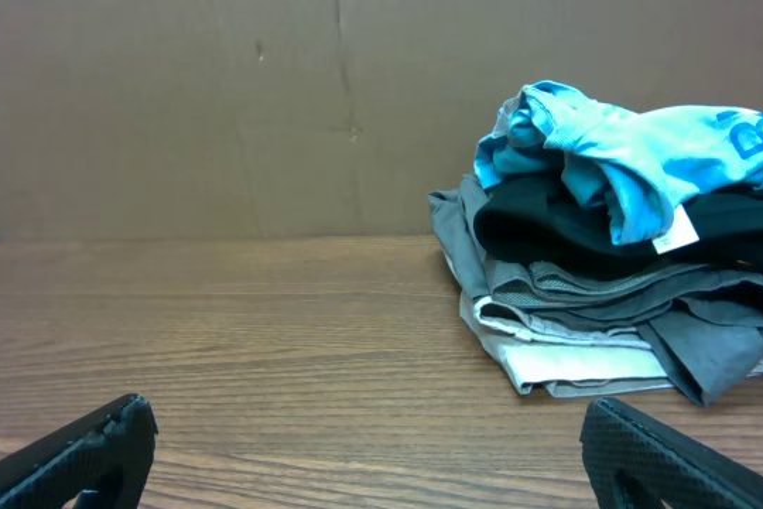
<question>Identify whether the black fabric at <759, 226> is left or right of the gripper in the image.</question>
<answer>right</answer>
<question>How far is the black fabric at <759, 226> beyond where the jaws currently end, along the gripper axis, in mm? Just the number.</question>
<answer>200</answer>
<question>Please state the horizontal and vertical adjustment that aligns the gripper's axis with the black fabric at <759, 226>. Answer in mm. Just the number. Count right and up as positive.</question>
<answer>248, -34</answer>
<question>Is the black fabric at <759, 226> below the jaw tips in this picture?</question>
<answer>no</answer>
